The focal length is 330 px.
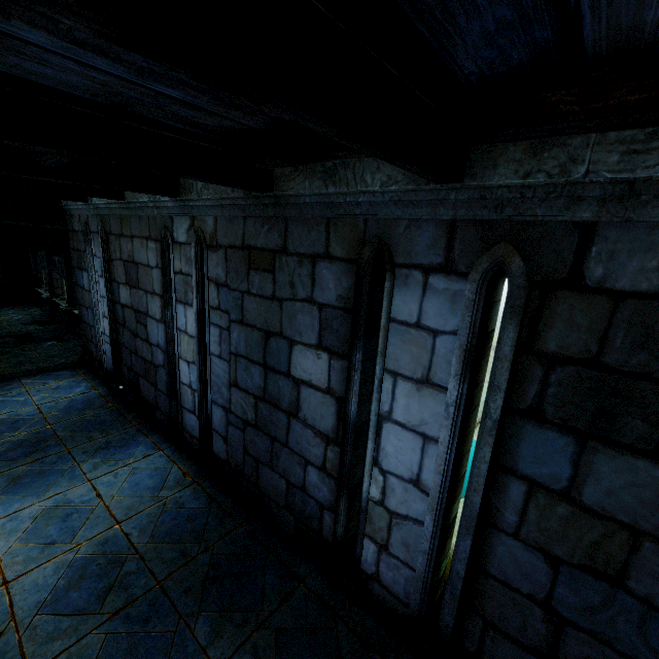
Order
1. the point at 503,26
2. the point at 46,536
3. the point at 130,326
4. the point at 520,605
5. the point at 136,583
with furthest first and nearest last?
the point at 130,326, the point at 46,536, the point at 136,583, the point at 520,605, the point at 503,26

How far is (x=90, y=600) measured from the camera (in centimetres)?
335

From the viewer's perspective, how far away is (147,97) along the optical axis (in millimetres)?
1854

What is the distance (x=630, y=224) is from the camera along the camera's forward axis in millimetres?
1789

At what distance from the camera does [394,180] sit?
96.1 inches

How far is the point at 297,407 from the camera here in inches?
148

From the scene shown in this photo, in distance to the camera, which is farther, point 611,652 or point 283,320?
point 283,320

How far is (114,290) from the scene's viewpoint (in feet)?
22.5

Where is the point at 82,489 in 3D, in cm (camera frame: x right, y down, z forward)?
(-355, 230, 474)

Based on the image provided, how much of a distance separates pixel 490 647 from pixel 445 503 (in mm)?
1179

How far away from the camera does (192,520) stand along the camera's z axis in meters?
4.36

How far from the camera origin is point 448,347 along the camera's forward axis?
2537 mm

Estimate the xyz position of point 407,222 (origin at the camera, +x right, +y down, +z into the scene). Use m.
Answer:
(0.61, -0.84, 2.59)

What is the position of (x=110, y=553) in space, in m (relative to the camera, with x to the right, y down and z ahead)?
(-2.55, 2.61, 3.85)

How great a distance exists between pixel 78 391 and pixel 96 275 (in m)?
2.68

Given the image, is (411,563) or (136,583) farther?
(136,583)

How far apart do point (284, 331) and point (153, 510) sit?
10.4 ft

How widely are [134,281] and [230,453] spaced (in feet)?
12.1

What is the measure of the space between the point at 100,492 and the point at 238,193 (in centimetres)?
459

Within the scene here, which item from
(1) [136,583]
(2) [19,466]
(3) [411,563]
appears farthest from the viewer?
(2) [19,466]

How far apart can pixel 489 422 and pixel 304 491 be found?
2.46 m

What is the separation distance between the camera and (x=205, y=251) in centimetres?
444

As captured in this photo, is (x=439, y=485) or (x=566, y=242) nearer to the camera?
(x=566, y=242)
